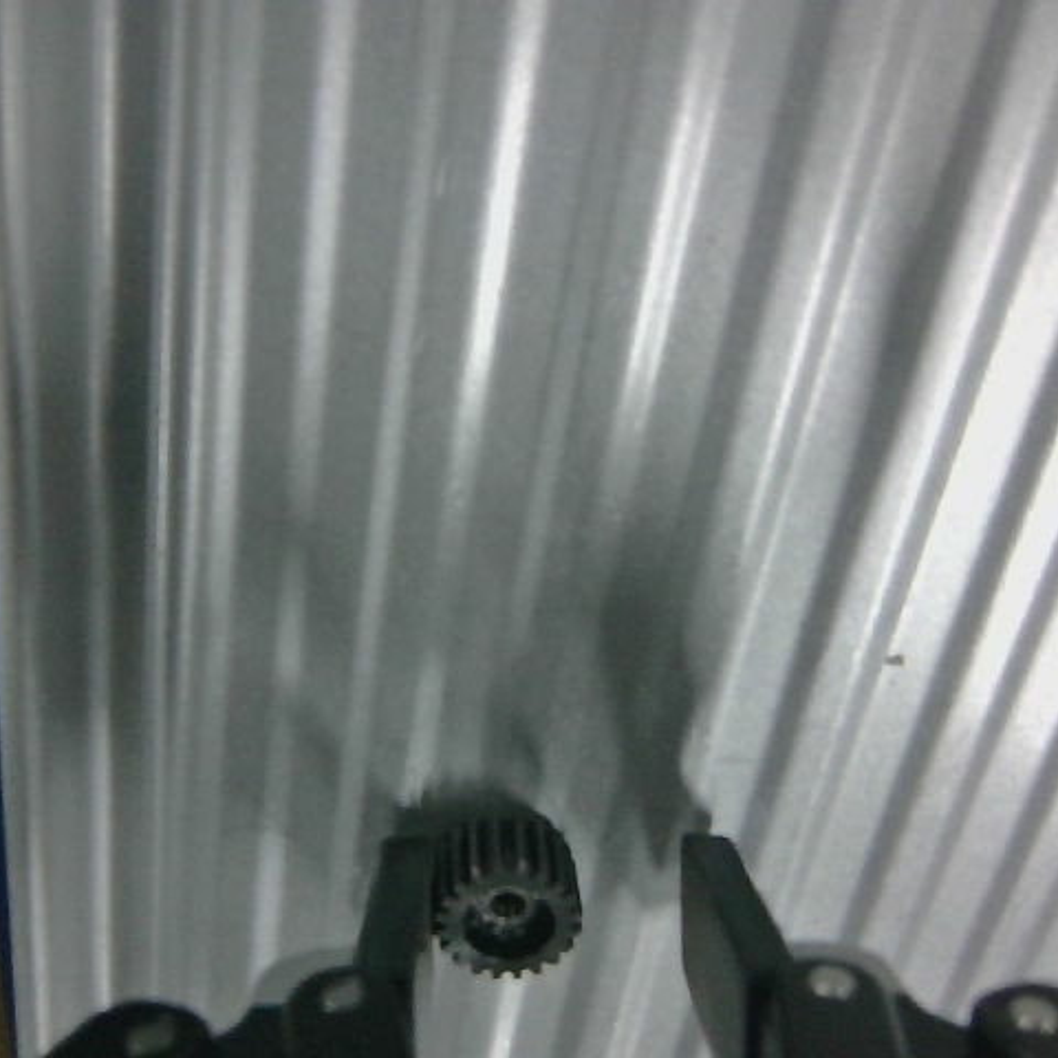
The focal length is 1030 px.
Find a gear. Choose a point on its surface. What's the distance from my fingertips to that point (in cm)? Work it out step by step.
Where the fingertips would meet: pixel (556, 898), depth ≈ 16.0 cm
Gear: pixel (503, 887), depth ≈ 14.5 cm
Ahead = object depth - fingertip depth = 14.5 - 16.0 = -1.5 cm
Right of the fingertips ≈ -0.9 cm
Down from the fingertips ≈ -0.7 cm
Total distance = √(ahead² + right² + down²) = √((-1.5)² + (-0.9)² + (-0.7)²) = 1.9 cm
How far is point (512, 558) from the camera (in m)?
0.137
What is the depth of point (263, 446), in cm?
13.0
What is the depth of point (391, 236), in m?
0.121
